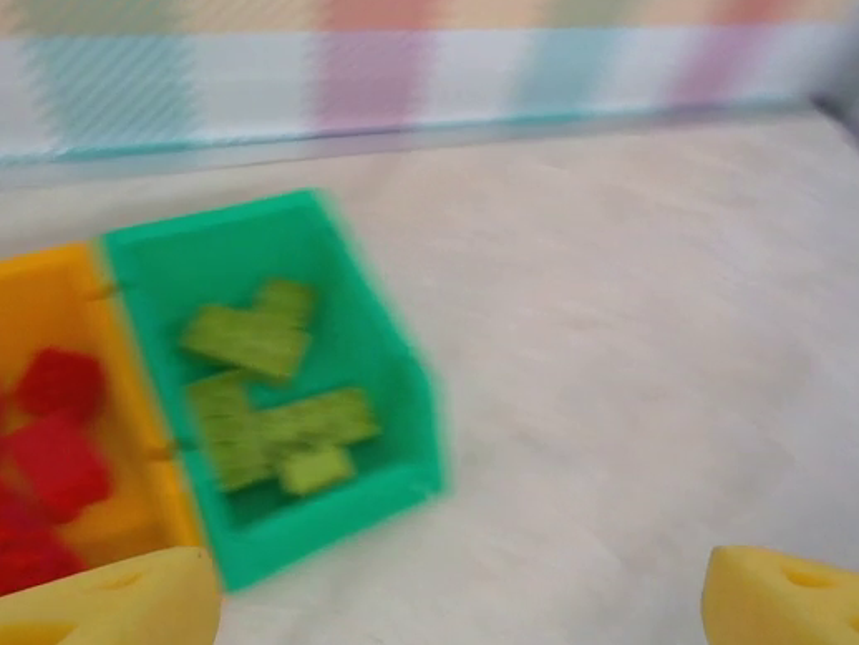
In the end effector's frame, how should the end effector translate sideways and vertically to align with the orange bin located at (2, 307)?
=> It's 0.220 metres to the left and 0.053 metres down.
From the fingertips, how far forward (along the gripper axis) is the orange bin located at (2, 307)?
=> I'd say 0.219 metres.
